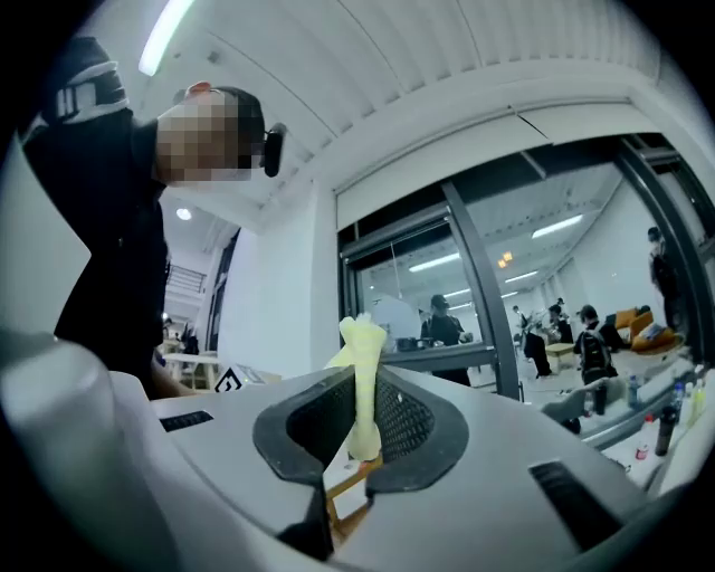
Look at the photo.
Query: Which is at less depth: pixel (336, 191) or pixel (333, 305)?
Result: Pixel (333, 305).
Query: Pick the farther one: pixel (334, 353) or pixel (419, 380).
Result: Pixel (334, 353).
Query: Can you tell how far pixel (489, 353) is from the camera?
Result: 64.1 centimetres.
